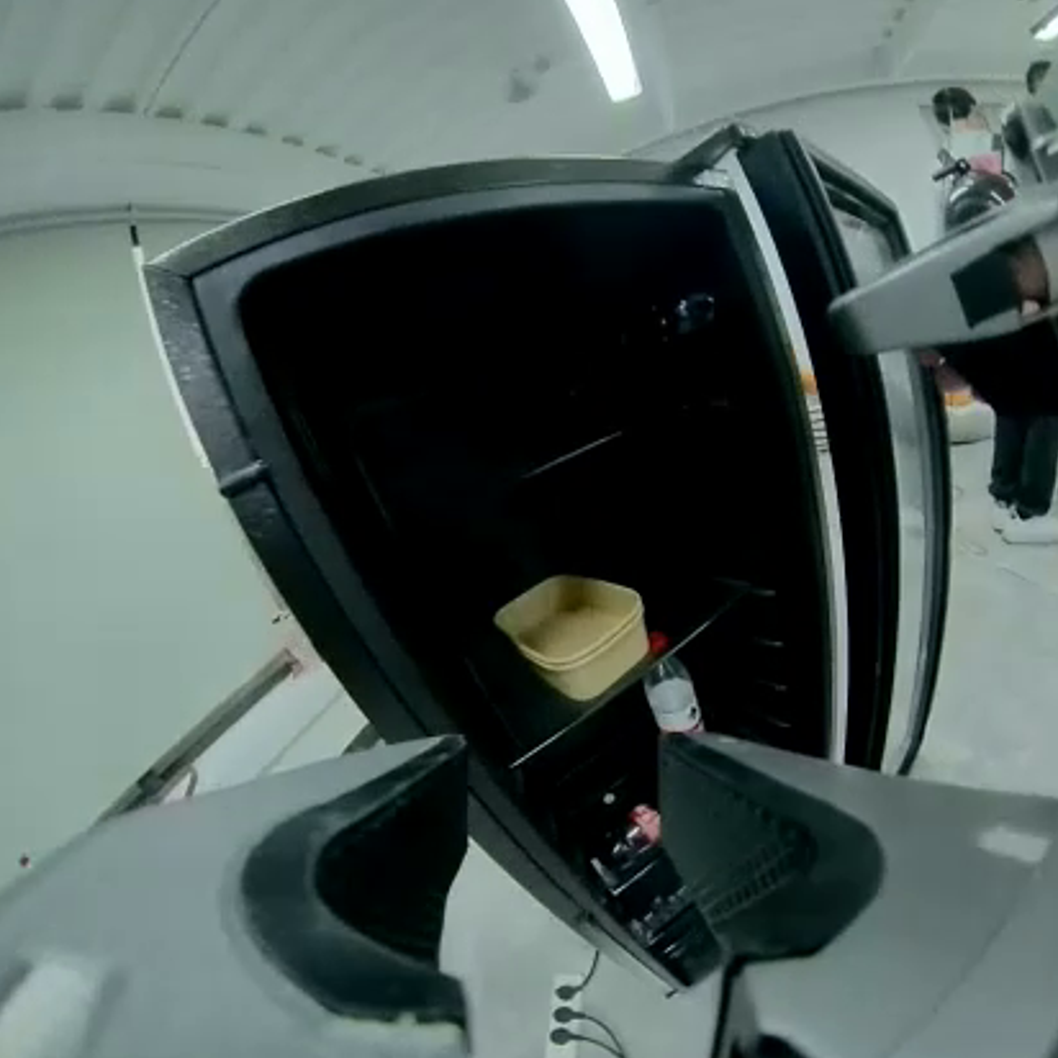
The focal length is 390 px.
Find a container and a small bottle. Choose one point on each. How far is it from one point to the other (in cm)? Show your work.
Container: pixel (571, 635), depth ≈ 42.9 cm
Small bottle: pixel (674, 692), depth ≈ 48.6 cm
Difference in the image plane ≈ 16.7 cm
Depth difference = 48.6 - 42.9 = 5.7 cm
Straight-line distance = √(difference in the image plane² + depth difference²) = √(16.7² + 5.7²) = 17.6 cm
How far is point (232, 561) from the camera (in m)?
1.326
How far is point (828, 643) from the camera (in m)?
0.348
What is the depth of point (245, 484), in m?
0.132
